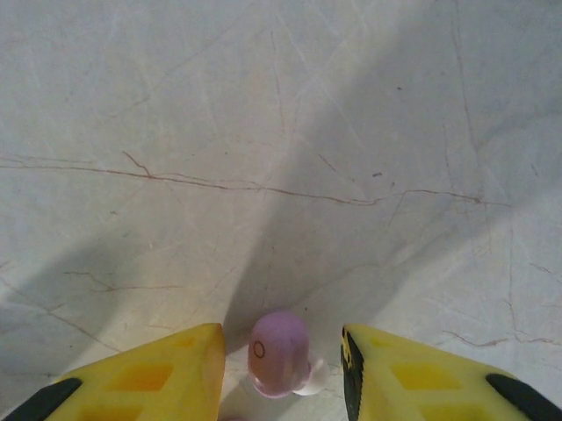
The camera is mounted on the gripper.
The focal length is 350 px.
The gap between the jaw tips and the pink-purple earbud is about 0.3 inches.
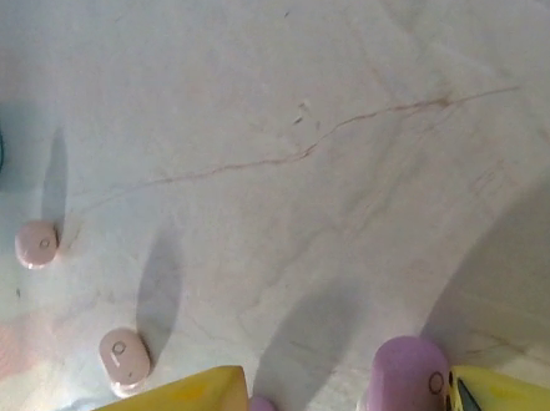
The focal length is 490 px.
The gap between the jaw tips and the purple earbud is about 0.5 inches.
